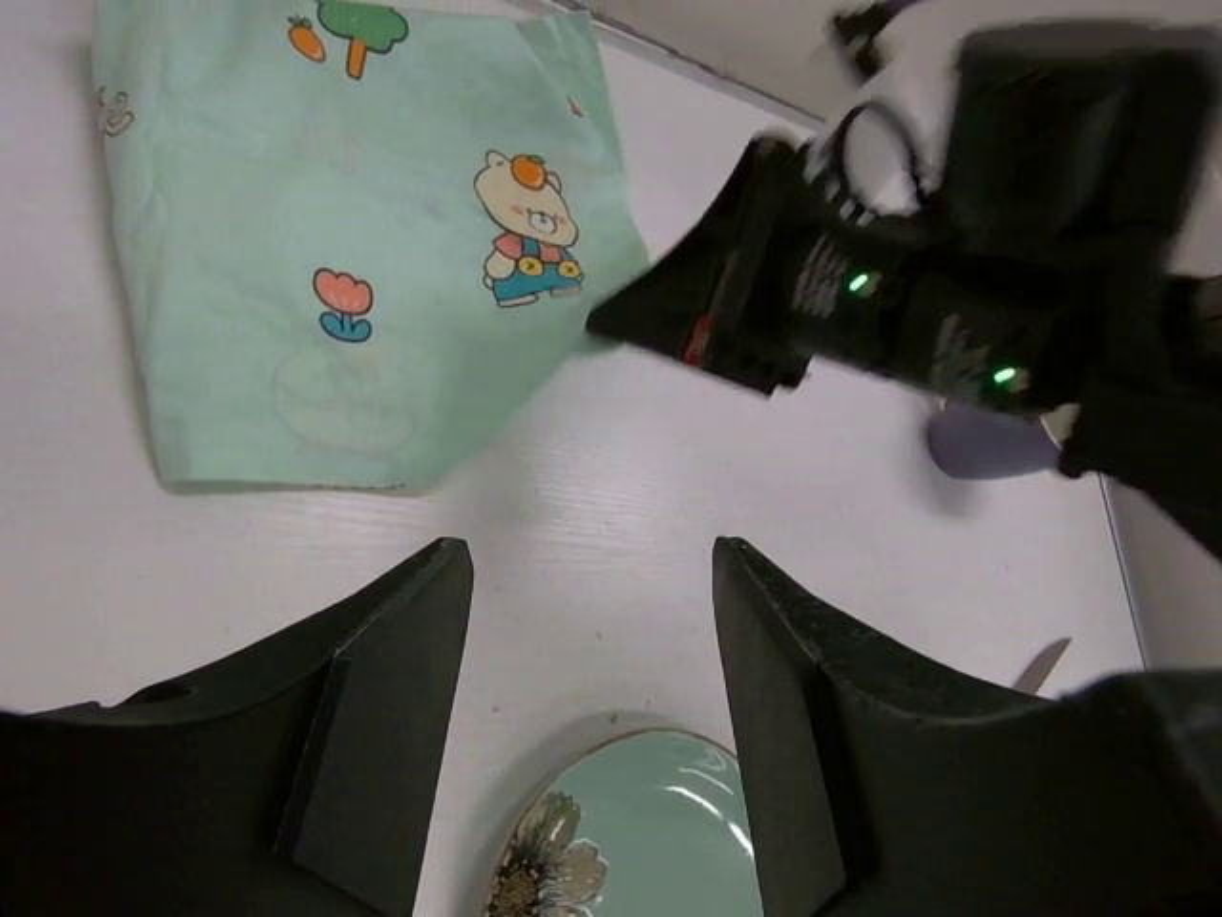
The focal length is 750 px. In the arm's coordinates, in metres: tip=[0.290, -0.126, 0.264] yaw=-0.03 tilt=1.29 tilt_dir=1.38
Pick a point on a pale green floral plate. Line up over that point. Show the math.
Pale green floral plate: pixel (632, 841)
Going straight down, the gripper lands at: (350, 668)
Error right in the image ~ 0.155 m
Error up in the image ~ -0.083 m
Image right, in the arm's axes = (cos(yaw), sin(yaw)) = (cos(-0.03), sin(-0.03)) = (1.000, -0.030)
Image up, in the arm's axes = (-sin(yaw), cos(yaw)) = (0.030, 1.000)
Move = error right * image right + error up * image up = 0.155 * (1.000, -0.030) + (-0.083) * (0.030, 1.000) = (0.153, -0.088) m
New position = tip + move = (0.290, -0.126) + (0.153, -0.088) = (0.443, -0.214) m
Distance to move = sqrt(0.153**2 + (-0.088)**2) = 0.177 m
Already lined up (within 0.02 m)? 0.177 >= 0.02, so no
